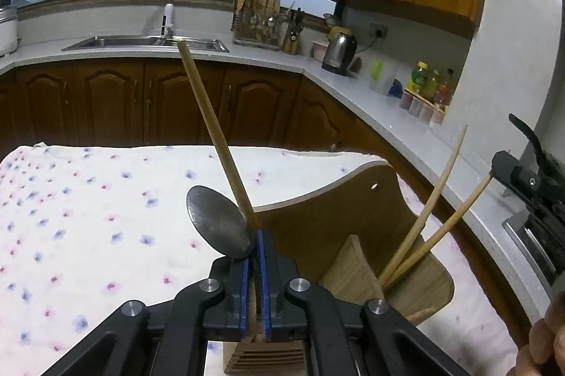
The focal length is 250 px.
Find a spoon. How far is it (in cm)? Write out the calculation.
Position in the image: (215, 215)
Edge pixels: (188, 190), (251, 253)
Span in the image = sqrt((251 - 188)^2 + (253 - 190)^2) = 89 px
Physical span ≈ 3.5 cm
Depth = focal length * physical span / span in the image = 250 * 3.5 / 89 = 9.8 cm
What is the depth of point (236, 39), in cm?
133.7
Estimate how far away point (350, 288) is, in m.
0.148
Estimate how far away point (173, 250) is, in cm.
26.4
